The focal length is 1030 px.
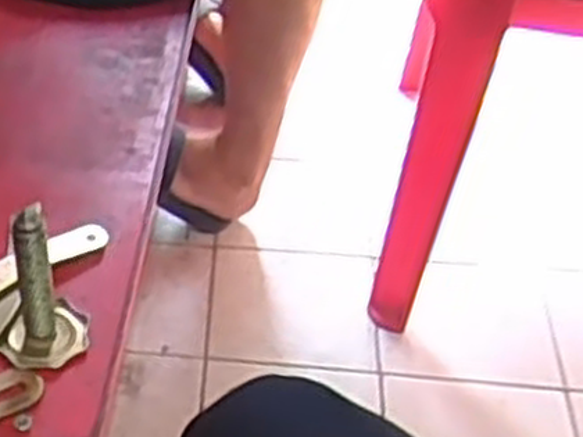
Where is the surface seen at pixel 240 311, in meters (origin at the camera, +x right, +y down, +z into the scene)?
(-0.065, 0.117, 1.315)

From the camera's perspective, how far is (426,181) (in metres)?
1.234

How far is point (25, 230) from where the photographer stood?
52.3 centimetres

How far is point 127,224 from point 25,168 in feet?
0.310

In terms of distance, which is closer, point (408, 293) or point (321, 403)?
point (321, 403)

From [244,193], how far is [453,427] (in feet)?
1.317

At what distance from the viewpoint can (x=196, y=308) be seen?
1.306 metres

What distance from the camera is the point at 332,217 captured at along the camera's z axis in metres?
1.912

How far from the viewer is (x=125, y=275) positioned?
25.05 inches

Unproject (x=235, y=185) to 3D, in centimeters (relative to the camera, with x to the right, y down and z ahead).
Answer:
(-7.6, -4.4, 137.9)

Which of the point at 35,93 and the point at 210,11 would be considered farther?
the point at 210,11

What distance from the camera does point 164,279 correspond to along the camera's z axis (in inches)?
52.93

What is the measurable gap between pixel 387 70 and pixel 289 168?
23.1 centimetres

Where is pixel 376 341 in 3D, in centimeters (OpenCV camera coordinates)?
(9.9, 15.2, 130.9)

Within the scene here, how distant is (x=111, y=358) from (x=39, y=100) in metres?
0.260

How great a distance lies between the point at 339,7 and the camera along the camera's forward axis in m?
1.596

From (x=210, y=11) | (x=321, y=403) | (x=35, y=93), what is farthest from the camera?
(x=210, y=11)

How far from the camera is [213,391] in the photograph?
47.77 inches

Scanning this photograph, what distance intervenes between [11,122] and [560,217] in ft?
3.344

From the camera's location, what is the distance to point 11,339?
0.578m

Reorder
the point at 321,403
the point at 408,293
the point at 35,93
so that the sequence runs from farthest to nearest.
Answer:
the point at 408,293 → the point at 35,93 → the point at 321,403

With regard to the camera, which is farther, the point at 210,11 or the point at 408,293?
the point at 210,11
